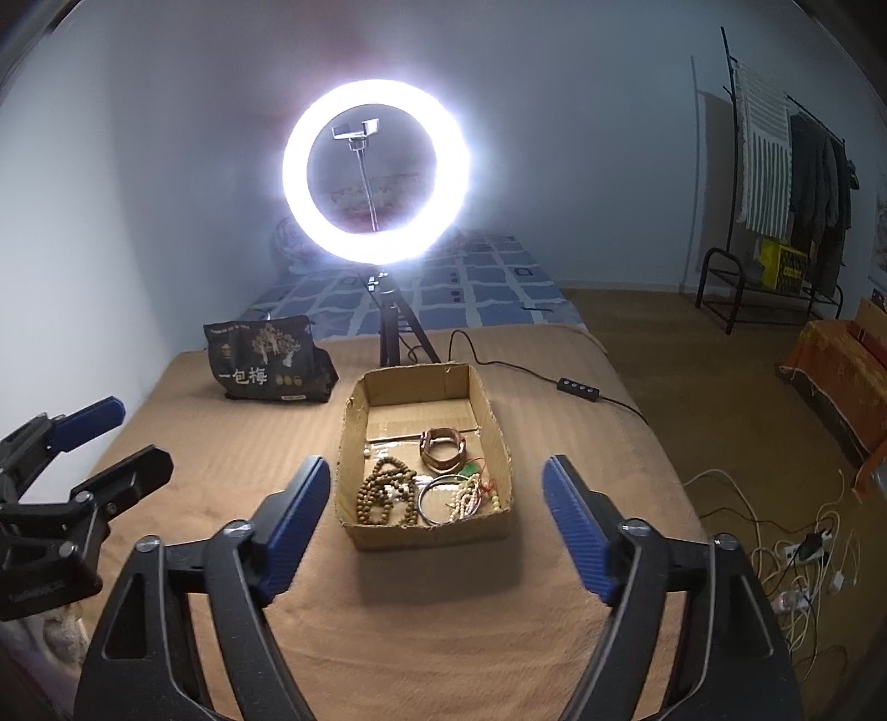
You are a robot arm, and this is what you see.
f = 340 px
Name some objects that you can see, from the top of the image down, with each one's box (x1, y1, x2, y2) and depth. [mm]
1. ring light: [283, 80, 470, 265], 373 mm
2. black snack bag: [204, 315, 338, 402], 518 mm
3. cardboard box: [335, 363, 513, 550], 504 mm
4. black inline remote control: [557, 378, 600, 402], 488 mm
5. brown leather belt: [420, 428, 466, 474], 431 mm
6. brown bead bracelet: [356, 456, 418, 525], 367 mm

